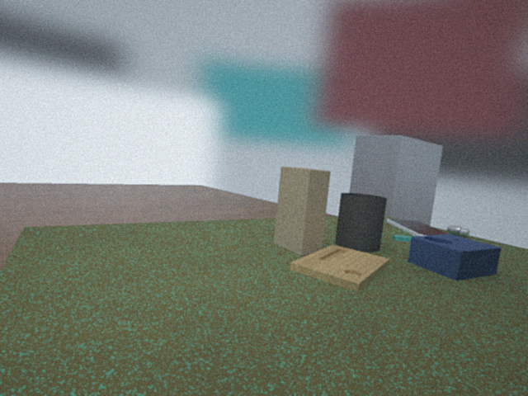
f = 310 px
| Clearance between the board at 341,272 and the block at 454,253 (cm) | 4 |
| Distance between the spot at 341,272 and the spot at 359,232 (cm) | 12 |
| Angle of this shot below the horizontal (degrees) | 7 |
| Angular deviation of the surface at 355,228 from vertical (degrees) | 0 |
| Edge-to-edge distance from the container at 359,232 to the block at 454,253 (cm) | 4 |
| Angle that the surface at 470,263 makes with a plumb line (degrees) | 0 |
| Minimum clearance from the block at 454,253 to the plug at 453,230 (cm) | 19 |
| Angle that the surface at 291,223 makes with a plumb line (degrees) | 0 |
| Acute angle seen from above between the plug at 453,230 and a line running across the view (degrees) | 46 |
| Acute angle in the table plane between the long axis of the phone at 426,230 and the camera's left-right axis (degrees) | 90 |
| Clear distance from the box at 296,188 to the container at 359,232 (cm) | 5 |
